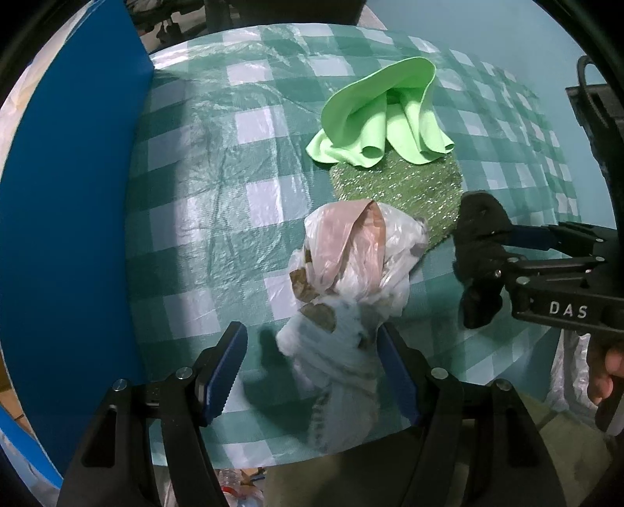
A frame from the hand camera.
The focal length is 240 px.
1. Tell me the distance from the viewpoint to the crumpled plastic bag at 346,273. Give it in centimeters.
12.3
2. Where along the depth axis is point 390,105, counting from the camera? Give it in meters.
0.140
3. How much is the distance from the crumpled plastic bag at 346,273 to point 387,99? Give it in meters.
0.132
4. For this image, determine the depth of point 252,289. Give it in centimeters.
13.7
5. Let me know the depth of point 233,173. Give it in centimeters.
13.7
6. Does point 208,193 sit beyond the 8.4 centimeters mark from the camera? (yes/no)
Yes.
